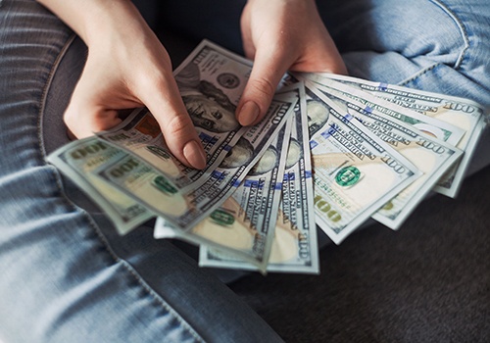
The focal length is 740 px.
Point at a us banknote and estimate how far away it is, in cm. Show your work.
Location: (214, 184)
Edges: (135, 198), (292, 112)
Apparent size = sqrt((292 - 135)**2 + (198 - 112)**2) = 179 px
Actual size ~ 11.8 cm
Depth = focal length * actual size / apparent size = 740 * 11.8 / 179 = 48.8 cm
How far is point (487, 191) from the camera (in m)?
0.754
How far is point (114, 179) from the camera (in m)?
0.466
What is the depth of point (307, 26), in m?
0.590
